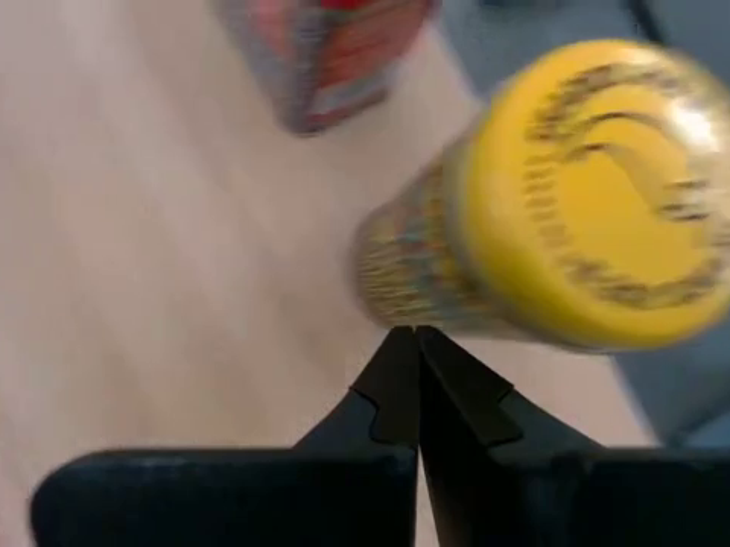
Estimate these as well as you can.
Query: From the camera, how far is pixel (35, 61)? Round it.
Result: I'd say 16 cm.
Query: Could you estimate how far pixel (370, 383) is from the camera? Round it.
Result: 8 cm, roughly.
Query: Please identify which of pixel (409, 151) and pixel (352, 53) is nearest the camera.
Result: It looks like pixel (352, 53) is nearer.
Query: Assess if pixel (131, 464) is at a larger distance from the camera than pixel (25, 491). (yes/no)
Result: no
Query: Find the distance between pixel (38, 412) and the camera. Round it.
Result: I'd estimate 15 cm.
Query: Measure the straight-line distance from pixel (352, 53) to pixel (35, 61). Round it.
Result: Around 11 cm.
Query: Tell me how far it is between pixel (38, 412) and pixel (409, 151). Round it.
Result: It's about 15 cm.
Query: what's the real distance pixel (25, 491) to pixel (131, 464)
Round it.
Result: That's roughly 15 cm.
